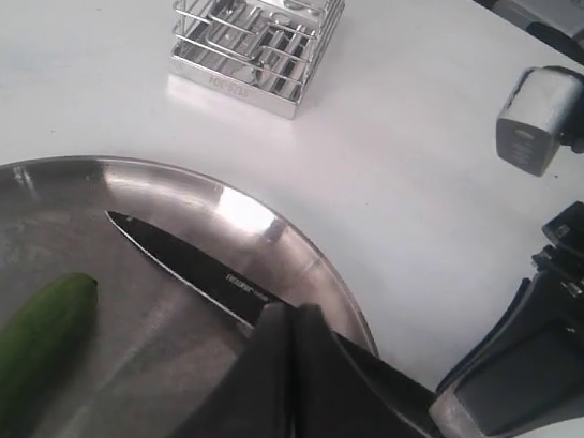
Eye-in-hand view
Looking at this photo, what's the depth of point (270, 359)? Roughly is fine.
0.09m
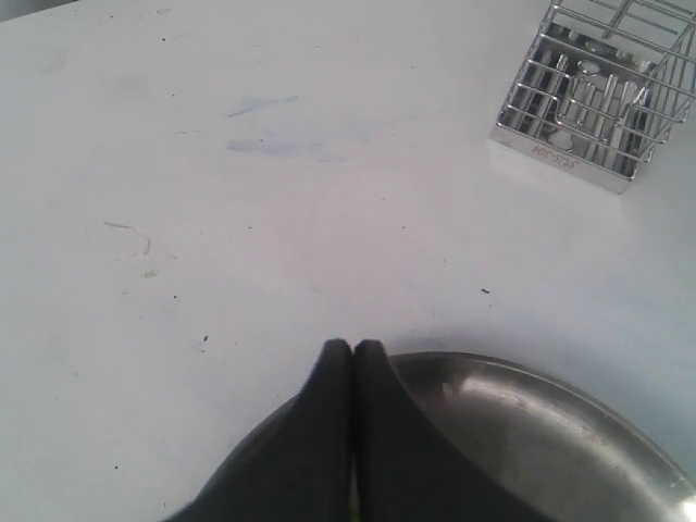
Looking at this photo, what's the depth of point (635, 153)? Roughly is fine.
0.37m
